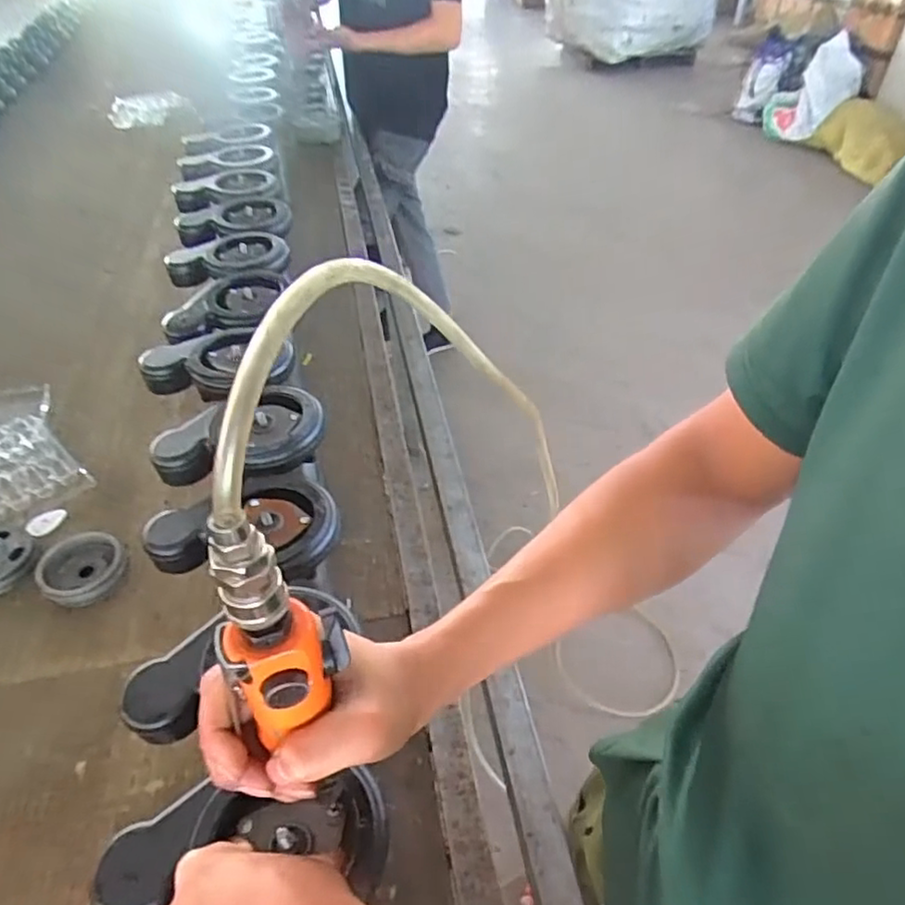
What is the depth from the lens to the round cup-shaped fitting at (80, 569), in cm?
73.3
